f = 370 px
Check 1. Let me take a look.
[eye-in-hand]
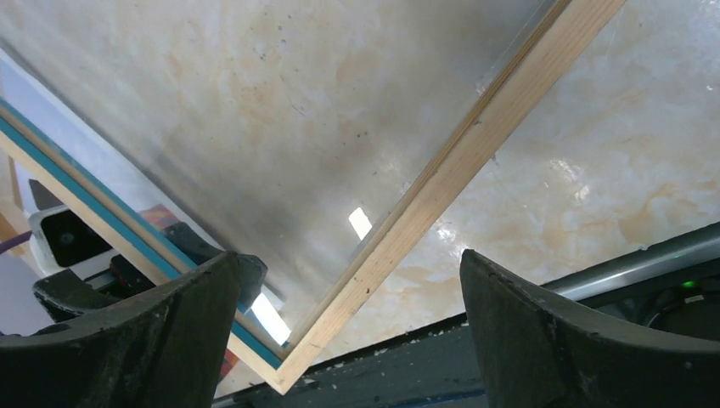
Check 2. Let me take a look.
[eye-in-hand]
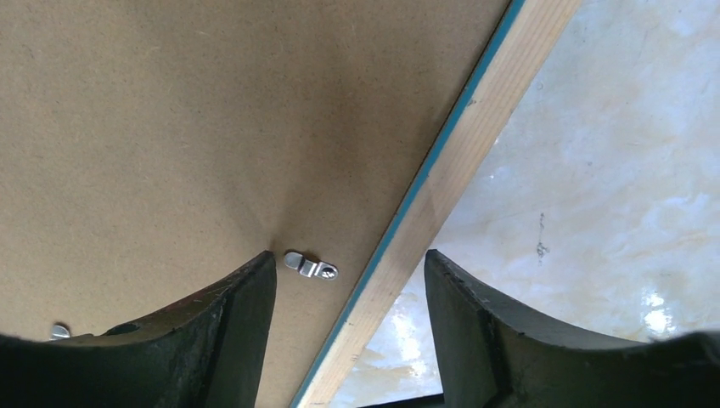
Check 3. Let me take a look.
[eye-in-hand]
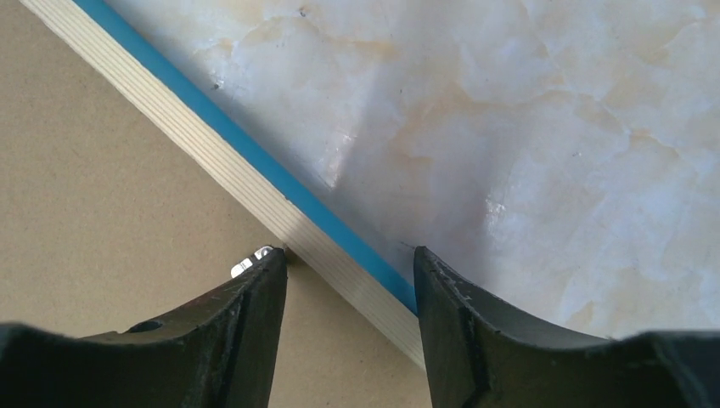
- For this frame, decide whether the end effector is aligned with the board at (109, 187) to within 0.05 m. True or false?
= false
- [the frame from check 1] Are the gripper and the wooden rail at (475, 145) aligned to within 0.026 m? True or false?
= false
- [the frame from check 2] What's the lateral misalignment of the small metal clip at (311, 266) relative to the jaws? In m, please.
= left 0.017
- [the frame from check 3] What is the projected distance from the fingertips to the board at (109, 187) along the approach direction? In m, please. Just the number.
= 0.031
